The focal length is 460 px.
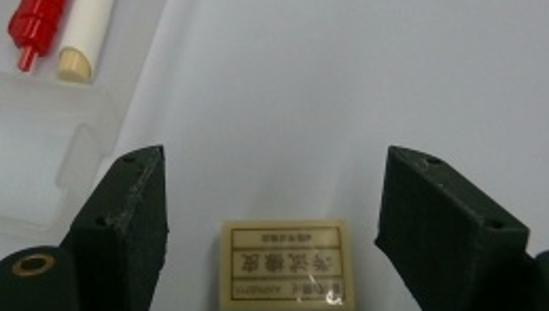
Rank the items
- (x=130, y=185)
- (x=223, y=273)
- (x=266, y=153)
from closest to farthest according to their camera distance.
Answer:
(x=130, y=185), (x=223, y=273), (x=266, y=153)

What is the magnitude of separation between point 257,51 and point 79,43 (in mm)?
58

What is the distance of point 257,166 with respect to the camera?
0.449ft

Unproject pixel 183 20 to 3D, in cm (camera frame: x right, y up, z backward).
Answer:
(-3.2, 4.8, -16.0)

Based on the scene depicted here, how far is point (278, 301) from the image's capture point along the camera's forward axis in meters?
0.115

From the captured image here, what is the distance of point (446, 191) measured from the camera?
81mm

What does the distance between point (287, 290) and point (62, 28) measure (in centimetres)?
11.7

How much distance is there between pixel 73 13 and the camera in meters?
0.146

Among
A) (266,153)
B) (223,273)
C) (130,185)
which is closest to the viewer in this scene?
(130,185)

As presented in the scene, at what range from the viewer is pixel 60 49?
0.140m

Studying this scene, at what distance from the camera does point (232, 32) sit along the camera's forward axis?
15.7 cm

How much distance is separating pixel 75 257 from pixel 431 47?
0.130 meters

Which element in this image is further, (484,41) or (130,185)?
(484,41)

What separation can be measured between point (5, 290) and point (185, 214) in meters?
0.073

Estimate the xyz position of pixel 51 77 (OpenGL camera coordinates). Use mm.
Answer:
(-75, 27, -148)

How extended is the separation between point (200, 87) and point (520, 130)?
98mm

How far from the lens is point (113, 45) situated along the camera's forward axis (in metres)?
0.156

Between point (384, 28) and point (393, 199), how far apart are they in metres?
0.081

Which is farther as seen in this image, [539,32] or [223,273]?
[539,32]

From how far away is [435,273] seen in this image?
8.3 cm

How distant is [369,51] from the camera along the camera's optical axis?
15.4 centimetres

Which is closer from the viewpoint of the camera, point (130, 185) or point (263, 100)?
point (130, 185)

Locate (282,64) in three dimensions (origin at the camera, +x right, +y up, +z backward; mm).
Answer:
(3, 30, -152)
